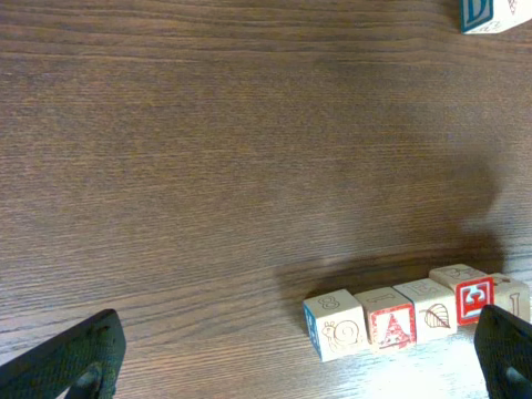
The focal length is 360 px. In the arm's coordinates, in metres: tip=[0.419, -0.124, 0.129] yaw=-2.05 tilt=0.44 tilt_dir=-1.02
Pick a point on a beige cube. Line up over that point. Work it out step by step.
Beige cube: at (430, 295)
Going straight down, the gripper lands at: (249, 235)
Error right in the picture ≈ 0.117 m
Error up in the picture ≈ -0.041 m
Picture right, in the arm's axes = (cos(yaw), sin(yaw)) = (cos(-2.05), sin(-2.05)) = (-0.461, -0.887)
Picture up, in the arm's axes = (-sin(yaw), cos(yaw)) = (0.887, -0.461)
Move = error right × picture right + error up × picture up = 0.117 × (-0.461, -0.887) + (-0.041) × (0.887, -0.461) = (-0.090, -0.085) m
Target = tip + move = (0.419, -0.124) + (-0.090, -0.085) = (0.329, -0.209) m
Length of the move = √((-0.090)² + (-0.085)²) = 0.124 m
Already lined up (within 0.02 m)? 0.124 ≥ 0.02, so no
